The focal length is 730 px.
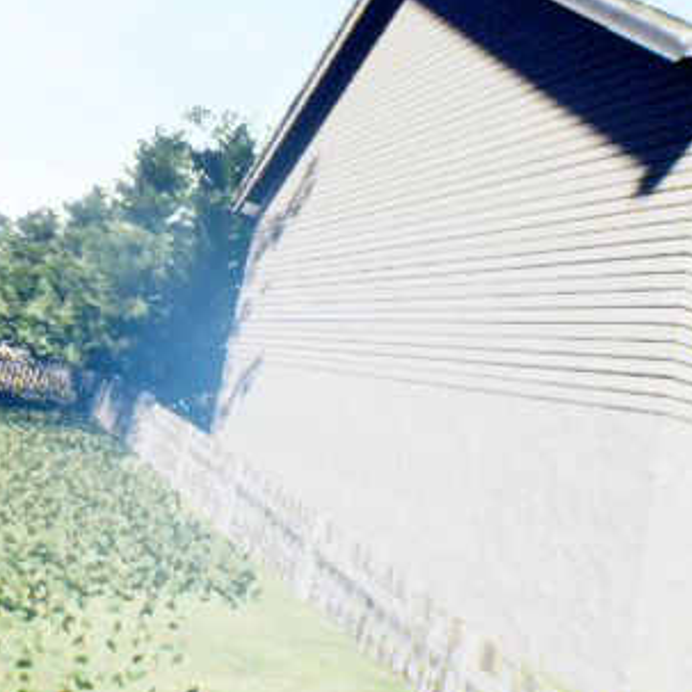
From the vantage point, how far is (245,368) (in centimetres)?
1505

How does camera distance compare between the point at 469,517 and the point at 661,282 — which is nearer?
the point at 661,282

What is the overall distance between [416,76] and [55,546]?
9.01m

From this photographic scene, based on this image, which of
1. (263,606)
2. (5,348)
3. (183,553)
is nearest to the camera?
(263,606)

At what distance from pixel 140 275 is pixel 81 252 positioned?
11289 millimetres

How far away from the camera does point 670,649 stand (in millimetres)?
7525

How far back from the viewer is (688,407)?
7.61 meters

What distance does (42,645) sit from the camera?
5.14 m

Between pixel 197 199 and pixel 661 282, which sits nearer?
pixel 661 282

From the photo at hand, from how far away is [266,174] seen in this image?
15.7 m

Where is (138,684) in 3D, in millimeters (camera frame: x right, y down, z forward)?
(-1478, 2355, 5117)

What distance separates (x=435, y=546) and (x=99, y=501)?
172 inches

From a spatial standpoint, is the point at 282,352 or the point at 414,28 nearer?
the point at 414,28

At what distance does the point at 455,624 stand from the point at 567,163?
5.45 metres

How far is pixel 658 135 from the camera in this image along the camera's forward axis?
26.4 ft

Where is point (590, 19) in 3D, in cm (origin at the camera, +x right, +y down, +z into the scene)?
(279, -389, 916)

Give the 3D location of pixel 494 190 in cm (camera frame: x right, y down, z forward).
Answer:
(182, -204, 991)

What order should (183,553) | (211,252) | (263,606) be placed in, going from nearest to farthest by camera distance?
(263,606) → (183,553) → (211,252)

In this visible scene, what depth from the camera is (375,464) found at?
10.8 m

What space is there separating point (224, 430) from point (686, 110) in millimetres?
10251

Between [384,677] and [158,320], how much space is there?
23822mm

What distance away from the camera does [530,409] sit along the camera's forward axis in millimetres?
8684

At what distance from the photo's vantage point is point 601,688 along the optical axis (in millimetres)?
7382
